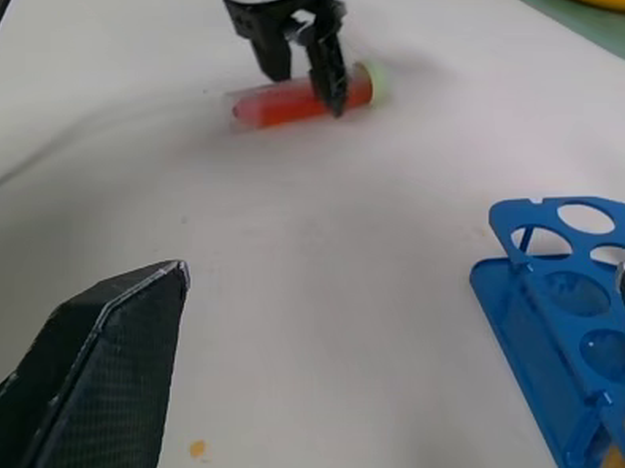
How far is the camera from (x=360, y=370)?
0.898ft

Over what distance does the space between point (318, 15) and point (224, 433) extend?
0.871 ft

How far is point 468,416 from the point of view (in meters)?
0.257

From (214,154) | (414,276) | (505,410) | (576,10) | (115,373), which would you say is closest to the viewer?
(115,373)

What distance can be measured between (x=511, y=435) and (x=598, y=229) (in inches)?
4.83

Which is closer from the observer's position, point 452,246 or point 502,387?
point 502,387

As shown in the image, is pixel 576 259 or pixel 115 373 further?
pixel 576 259

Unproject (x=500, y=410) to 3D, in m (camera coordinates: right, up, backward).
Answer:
(0.081, -0.075, -0.260)

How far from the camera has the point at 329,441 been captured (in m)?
0.244

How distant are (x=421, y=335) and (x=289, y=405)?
0.073 meters

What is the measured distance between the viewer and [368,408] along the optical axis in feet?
0.845

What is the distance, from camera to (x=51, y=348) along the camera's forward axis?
0.225 feet

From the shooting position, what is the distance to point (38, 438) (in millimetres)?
58

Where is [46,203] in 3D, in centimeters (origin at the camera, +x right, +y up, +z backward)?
(-14.6, 1.7, -35.4)

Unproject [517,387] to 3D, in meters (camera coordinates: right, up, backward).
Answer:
(0.091, -0.068, -0.269)

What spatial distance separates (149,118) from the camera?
0.437 meters

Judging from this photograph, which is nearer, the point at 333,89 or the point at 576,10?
the point at 333,89

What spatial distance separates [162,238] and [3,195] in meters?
0.098

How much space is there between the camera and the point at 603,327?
0.775 ft

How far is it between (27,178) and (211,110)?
0.136 meters

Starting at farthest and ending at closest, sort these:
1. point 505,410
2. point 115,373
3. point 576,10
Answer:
point 576,10, point 505,410, point 115,373

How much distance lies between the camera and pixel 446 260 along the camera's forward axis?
0.333m

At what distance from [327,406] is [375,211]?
0.141 m
